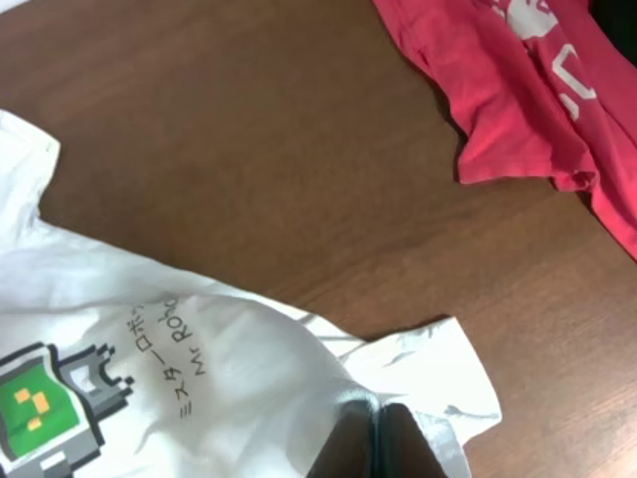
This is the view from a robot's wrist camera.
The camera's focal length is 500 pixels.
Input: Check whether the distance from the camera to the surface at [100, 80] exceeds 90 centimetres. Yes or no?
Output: No
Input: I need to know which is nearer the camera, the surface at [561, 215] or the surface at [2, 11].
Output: The surface at [561, 215]
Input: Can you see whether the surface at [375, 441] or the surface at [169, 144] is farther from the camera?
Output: The surface at [169, 144]
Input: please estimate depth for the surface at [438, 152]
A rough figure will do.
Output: ~44 centimetres
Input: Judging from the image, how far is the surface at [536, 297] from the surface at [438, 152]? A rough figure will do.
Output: ~15 centimetres
